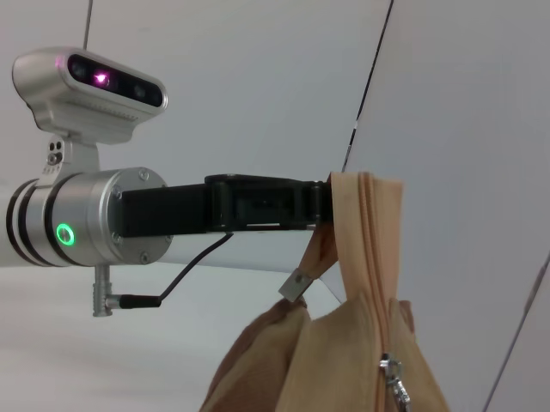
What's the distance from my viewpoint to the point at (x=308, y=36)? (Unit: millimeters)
750mm.

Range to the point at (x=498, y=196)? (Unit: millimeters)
569mm.

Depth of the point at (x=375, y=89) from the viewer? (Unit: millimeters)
798mm.

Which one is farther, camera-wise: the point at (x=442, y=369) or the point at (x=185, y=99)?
The point at (x=185, y=99).

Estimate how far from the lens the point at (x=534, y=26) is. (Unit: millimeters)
553mm.

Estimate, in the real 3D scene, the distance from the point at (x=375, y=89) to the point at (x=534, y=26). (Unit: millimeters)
273mm.

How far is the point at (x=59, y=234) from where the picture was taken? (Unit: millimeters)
289mm.

